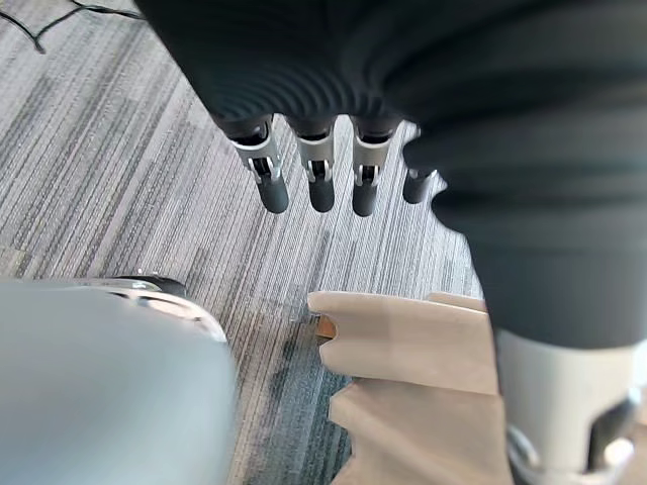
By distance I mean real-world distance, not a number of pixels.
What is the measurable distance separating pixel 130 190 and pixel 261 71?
568mm

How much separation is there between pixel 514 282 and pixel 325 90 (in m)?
0.06

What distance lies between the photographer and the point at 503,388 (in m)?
0.07

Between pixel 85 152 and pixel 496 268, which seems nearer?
pixel 496 268

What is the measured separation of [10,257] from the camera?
45.4cm

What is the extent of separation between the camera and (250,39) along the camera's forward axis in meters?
0.06

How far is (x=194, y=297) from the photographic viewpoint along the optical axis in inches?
20.97

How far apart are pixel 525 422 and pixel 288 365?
1.778 feet

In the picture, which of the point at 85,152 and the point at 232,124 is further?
the point at 85,152

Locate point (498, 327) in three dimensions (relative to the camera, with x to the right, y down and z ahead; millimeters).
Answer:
(38, 17, 69)

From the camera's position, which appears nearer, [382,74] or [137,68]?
[382,74]

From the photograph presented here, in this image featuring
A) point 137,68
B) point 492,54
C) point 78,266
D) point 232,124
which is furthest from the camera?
point 137,68

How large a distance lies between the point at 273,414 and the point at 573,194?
59.9 centimetres

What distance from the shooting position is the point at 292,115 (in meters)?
0.09

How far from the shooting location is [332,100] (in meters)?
0.08

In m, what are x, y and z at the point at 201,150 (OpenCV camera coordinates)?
(-0.248, -0.194, 0.582)

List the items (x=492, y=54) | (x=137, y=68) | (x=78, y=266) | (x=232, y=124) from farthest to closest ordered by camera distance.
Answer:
(x=137, y=68)
(x=78, y=266)
(x=232, y=124)
(x=492, y=54)

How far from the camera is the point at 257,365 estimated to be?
21.68 inches

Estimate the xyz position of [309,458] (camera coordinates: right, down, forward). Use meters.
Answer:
(-0.040, 0.374, 0.556)

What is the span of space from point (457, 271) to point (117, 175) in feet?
2.38

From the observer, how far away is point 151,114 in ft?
1.85

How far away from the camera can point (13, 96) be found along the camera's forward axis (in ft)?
1.60

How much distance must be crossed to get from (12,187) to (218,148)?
1.046 ft
